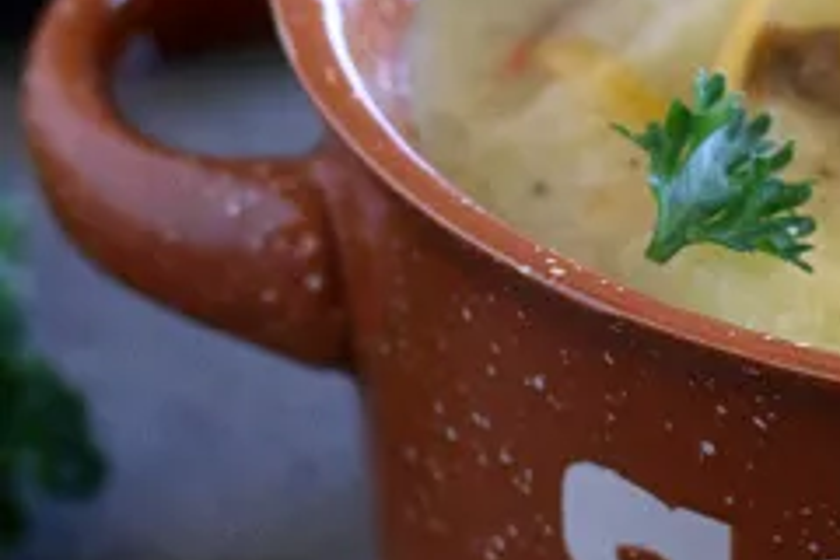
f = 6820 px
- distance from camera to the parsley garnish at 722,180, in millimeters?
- 428 mm
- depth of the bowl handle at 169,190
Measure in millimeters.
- 447 mm
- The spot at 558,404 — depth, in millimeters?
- 420 mm
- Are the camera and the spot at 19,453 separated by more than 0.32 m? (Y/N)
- Y
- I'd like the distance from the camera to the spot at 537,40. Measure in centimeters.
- 46.5 cm
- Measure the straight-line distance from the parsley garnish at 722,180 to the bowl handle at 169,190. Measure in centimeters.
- 4.2 cm
